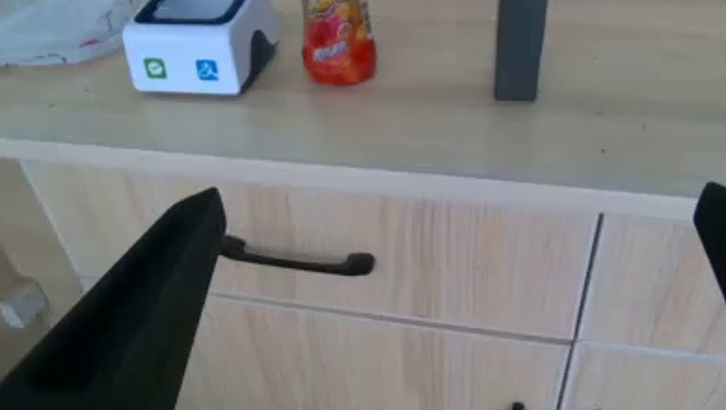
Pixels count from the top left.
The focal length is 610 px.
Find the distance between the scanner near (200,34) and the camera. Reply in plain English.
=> It's roughly 49.7 centimeters from the lens.
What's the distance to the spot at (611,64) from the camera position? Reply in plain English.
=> Roughly 51.0 centimeters.
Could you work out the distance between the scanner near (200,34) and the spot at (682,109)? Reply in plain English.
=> ~37.8 centimeters
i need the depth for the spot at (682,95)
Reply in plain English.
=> It's roughly 46.1 centimeters from the lens.
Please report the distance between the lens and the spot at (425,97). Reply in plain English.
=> 49.8 centimeters, roughly.
